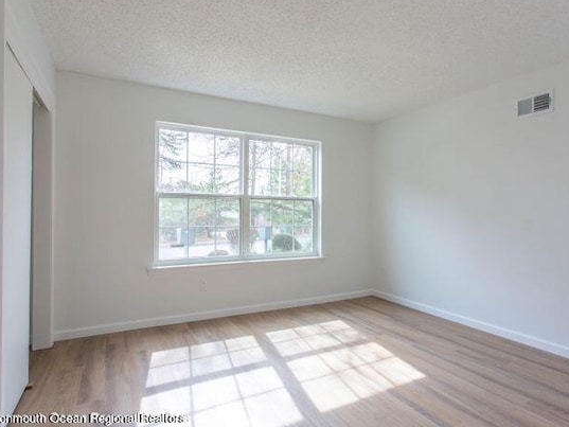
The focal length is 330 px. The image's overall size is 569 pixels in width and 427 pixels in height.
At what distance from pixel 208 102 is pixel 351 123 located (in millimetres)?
2115

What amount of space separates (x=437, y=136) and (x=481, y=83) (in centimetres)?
76

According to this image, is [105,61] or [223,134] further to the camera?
[223,134]

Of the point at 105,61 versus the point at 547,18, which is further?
the point at 105,61

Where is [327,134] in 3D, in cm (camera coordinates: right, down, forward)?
(61, -112, 461)

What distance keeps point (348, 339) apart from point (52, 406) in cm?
239

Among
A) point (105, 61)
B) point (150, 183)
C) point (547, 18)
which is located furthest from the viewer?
point (150, 183)

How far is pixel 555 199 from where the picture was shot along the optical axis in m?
2.95

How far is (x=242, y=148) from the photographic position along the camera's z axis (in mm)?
4073

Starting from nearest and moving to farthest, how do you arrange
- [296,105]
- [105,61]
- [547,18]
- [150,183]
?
[547,18]
[105,61]
[150,183]
[296,105]

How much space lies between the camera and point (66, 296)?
3.14 m

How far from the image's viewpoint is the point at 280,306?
13.8 feet

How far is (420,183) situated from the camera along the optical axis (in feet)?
13.8

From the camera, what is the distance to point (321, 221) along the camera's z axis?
456 centimetres

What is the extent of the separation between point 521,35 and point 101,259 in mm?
4128

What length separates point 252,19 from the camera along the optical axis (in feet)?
7.54

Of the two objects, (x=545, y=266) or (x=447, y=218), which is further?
(x=447, y=218)

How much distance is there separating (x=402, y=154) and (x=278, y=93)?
1.93 metres

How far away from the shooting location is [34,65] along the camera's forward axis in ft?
7.34

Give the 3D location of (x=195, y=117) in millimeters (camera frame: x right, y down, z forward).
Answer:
(-1013, -1099, 3724)

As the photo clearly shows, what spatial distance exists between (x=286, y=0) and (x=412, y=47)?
46.1 inches

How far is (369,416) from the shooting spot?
6.59 ft

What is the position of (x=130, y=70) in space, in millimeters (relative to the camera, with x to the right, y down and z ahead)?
(-1469, -1369, 3123)
